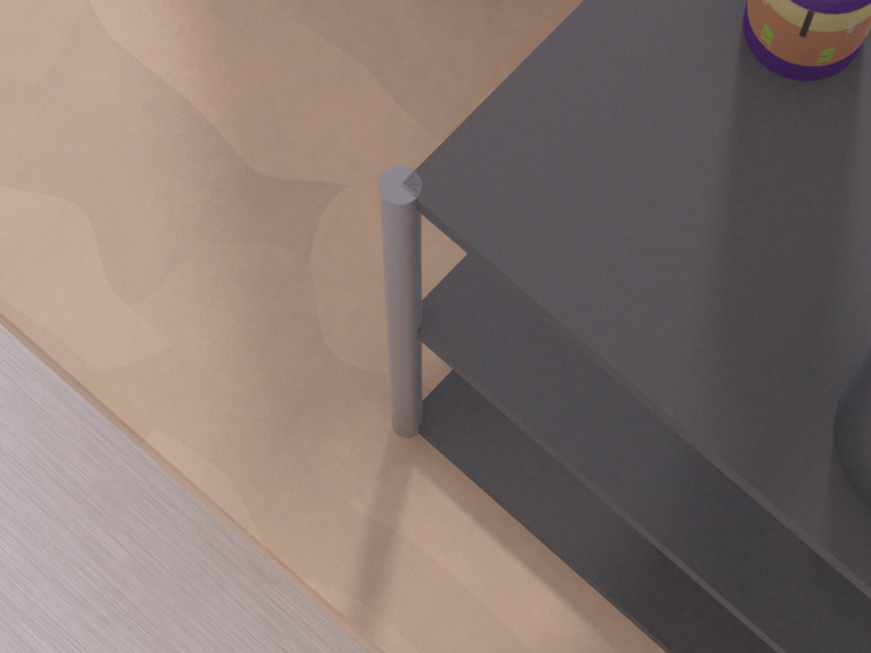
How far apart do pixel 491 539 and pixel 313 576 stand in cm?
10.1

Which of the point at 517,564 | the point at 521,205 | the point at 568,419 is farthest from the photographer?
the point at 517,564

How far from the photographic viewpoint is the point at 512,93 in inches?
36.13

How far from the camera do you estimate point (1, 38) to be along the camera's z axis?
1318mm

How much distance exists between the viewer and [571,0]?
1.328 metres

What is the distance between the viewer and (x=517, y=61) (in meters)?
1.315

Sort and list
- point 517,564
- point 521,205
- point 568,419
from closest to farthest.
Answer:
point 521,205 → point 568,419 → point 517,564

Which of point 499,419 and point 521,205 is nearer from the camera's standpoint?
point 521,205

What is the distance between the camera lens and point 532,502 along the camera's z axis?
1.217 meters

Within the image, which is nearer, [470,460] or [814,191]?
[814,191]

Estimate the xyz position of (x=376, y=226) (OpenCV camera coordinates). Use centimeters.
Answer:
(-3.4, -5.8, 128.1)

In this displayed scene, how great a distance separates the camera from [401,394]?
1.160m

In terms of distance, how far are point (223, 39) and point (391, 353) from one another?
0.999ft

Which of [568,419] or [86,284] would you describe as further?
[86,284]

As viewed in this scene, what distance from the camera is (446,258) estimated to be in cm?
127.5

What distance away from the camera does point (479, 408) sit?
4.048 ft

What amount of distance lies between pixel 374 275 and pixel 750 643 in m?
0.300

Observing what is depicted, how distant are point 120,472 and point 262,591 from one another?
173mm

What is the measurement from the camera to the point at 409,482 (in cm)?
123.2

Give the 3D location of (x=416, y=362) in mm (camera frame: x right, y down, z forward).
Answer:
(-9, 18, 1114)

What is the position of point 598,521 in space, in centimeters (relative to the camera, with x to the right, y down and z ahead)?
(9.0, 10.8, 121.3)

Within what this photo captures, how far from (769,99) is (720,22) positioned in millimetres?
40

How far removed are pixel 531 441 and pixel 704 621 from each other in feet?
0.451
